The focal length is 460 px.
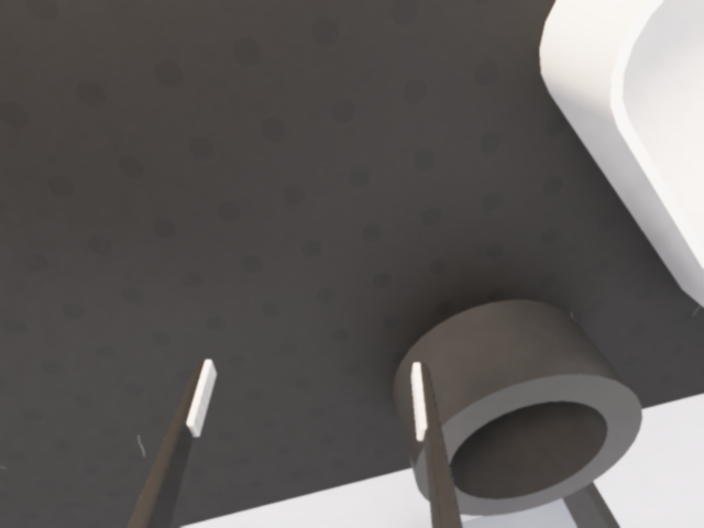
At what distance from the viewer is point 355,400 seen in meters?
0.249

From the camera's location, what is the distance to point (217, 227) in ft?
0.585

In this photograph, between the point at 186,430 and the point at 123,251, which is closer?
the point at 186,430

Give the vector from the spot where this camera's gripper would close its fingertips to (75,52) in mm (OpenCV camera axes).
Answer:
(-73, -93, 11)

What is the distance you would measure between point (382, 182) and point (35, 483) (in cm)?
25.2

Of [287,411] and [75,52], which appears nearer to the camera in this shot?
[75,52]

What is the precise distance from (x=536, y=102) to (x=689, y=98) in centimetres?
5.9

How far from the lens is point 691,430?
204.2 centimetres

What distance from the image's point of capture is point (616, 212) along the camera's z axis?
201 millimetres

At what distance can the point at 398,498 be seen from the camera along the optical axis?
203.0 cm

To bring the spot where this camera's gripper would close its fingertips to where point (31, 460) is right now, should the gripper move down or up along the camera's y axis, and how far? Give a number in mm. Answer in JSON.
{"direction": "down", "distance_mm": 74}

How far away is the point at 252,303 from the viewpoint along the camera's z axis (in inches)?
7.93

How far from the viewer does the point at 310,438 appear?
262 millimetres

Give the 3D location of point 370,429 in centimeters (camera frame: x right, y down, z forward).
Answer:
(1.1, 9.6, 26.5)

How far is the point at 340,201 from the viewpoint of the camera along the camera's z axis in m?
0.179

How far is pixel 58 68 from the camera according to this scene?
5.53 inches

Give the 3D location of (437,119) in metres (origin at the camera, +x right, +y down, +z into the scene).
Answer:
(0.031, -0.053, 0.166)

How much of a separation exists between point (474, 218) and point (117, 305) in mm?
155

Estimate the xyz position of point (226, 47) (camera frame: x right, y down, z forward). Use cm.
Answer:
(-4.0, -6.8, 14.4)

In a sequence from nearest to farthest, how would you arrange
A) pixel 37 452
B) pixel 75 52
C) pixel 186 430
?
pixel 186 430, pixel 75 52, pixel 37 452

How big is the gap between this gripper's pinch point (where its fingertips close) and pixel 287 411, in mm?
132

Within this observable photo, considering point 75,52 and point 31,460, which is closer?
point 75,52

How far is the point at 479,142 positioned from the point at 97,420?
0.735 ft

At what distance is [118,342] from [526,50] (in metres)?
0.203

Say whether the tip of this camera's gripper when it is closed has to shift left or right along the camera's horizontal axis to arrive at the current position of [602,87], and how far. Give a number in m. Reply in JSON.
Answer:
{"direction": "right", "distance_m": 0.082}

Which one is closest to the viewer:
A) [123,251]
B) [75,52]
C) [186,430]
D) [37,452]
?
[186,430]

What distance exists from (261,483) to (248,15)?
255mm
